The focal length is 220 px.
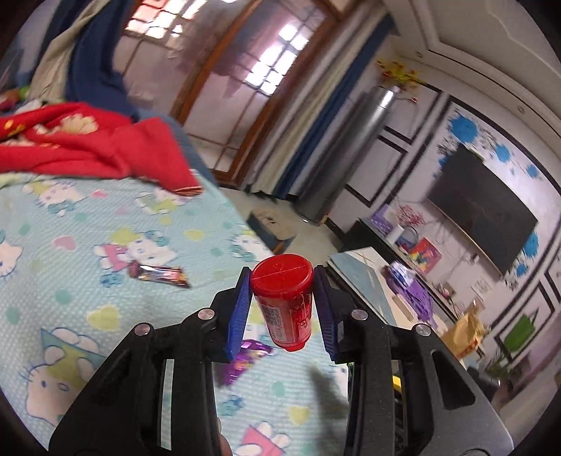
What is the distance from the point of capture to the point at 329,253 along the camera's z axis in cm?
208.4

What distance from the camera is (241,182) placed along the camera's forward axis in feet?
7.15

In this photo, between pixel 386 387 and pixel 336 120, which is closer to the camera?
pixel 386 387

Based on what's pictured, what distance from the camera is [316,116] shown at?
183.4 cm

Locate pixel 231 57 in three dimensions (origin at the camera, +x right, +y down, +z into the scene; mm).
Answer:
(-390, -1335, 1323)

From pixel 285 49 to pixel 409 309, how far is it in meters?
2.18

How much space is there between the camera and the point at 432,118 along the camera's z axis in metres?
1.82

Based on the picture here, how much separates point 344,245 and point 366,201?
650mm

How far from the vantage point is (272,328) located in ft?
0.40

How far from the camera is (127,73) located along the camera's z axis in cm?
93.2

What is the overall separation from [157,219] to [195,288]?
0.479 feet

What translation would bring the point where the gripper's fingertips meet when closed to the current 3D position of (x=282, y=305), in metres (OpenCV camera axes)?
(0.001, 0.008, -0.024)

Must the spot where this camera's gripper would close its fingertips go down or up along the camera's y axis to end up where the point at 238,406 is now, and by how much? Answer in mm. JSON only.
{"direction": "down", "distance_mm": 149}

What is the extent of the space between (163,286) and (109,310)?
0.267ft

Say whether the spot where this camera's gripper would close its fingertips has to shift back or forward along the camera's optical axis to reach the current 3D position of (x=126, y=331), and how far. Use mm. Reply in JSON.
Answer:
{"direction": "forward", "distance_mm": 26}

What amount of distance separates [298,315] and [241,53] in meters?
1.92

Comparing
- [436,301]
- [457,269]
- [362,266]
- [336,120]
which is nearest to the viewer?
[362,266]

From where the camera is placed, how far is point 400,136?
2.08 metres

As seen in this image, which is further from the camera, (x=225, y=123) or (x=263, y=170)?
(x=263, y=170)

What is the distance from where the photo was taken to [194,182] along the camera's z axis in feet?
1.39

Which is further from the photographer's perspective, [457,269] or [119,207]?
[457,269]

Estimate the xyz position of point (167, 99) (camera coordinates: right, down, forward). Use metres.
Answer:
(-0.860, -0.943, 1.286)

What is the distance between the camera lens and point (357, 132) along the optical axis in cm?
207.4

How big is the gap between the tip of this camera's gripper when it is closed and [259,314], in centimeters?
18.8

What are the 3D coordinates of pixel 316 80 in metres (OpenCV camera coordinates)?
(0.337, -1.354, 1.706)

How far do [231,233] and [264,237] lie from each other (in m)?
0.89

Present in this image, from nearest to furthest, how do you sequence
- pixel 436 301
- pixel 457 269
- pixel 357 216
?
pixel 436 301, pixel 457 269, pixel 357 216
